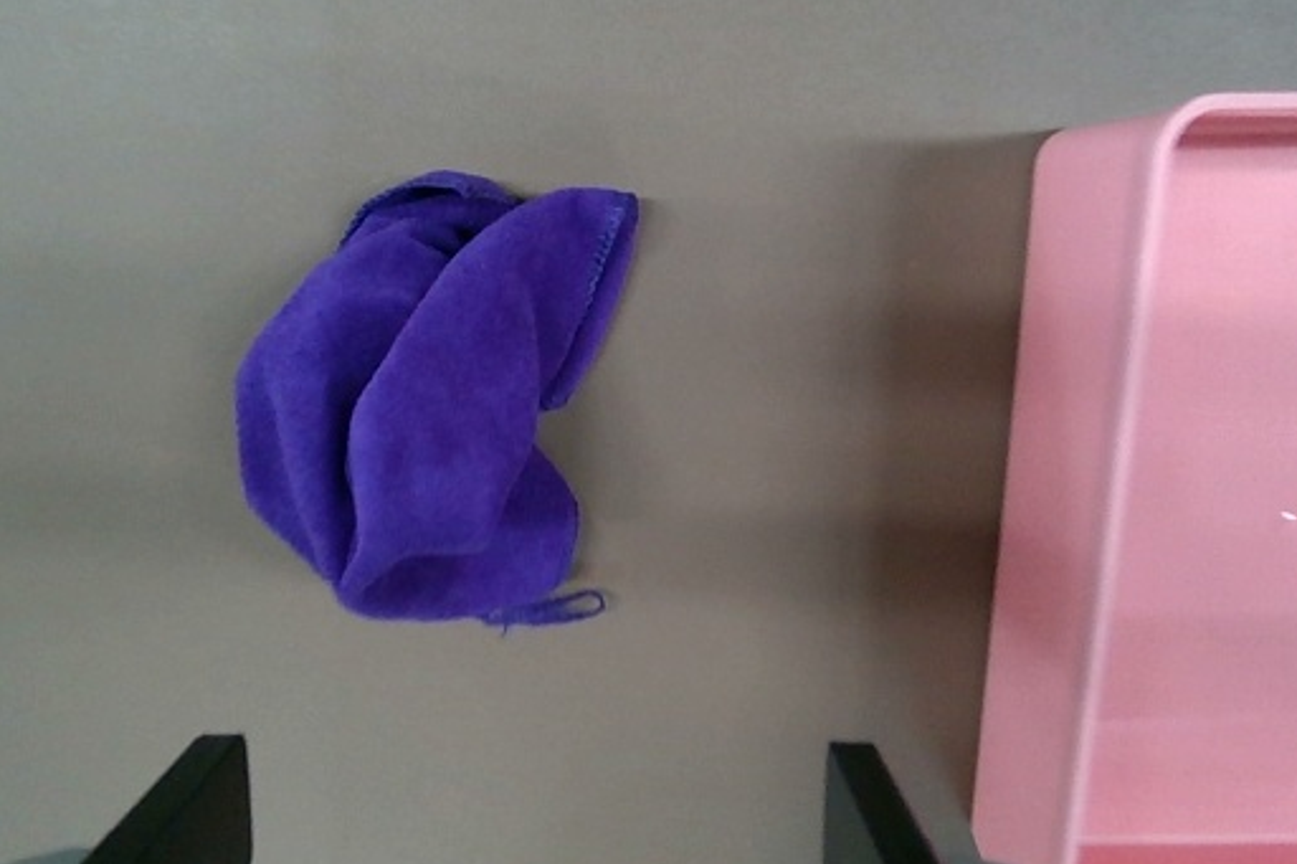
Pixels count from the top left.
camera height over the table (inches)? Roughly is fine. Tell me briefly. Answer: The lens's height over the table is 14 inches.
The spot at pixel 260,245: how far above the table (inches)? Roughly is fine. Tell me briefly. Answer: Relative to the table, the height of the spot at pixel 260,245 is 0 inches.
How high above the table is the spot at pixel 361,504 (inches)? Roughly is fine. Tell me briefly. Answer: Relative to the table, the height of the spot at pixel 361,504 is 3 inches.
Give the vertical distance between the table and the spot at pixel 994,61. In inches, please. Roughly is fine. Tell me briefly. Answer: Relative to the table, the height of the spot at pixel 994,61 is 0 inches.
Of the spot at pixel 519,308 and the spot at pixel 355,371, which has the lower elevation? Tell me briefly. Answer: The one that's lower is the spot at pixel 519,308.
